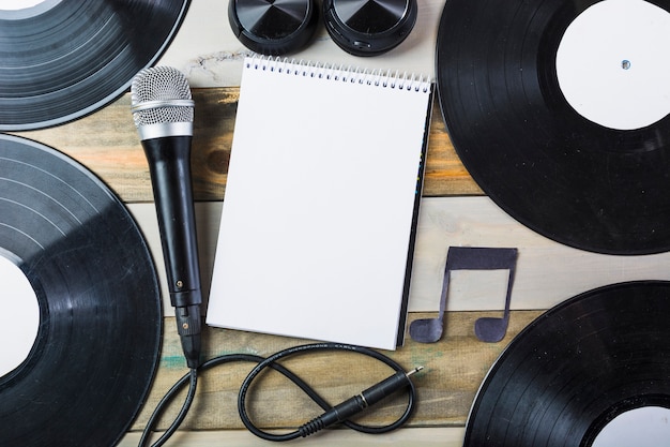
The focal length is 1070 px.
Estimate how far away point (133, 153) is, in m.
0.85
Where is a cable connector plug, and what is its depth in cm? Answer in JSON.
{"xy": [359, 402], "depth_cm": 82.1}
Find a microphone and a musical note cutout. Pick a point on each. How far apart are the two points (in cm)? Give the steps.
Microphone: pixel (171, 191), depth ~ 81.1 cm
Musical note cutout: pixel (471, 263), depth ~ 84.8 cm
Difference across the image ~ 23.9 cm
Depth difference = 84.8 - 81.1 = 3.7 cm
Total distance = sqrt(difference across the image**2 + depth difference**2) = sqrt(23.9**2 + 3.7**2) = 24.2 cm
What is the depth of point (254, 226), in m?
0.84
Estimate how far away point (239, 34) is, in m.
0.84
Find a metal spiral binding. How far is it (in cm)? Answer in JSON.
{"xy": [340, 72], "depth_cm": 84.7}
